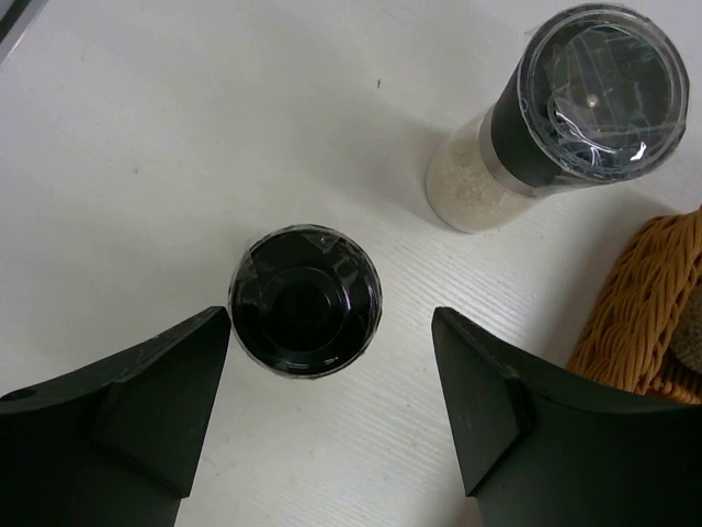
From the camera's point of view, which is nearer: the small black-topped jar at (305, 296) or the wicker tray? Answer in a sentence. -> Out of the small black-topped jar at (305, 296) and the wicker tray, closest to the camera is the small black-topped jar.
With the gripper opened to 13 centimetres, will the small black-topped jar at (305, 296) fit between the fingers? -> Yep
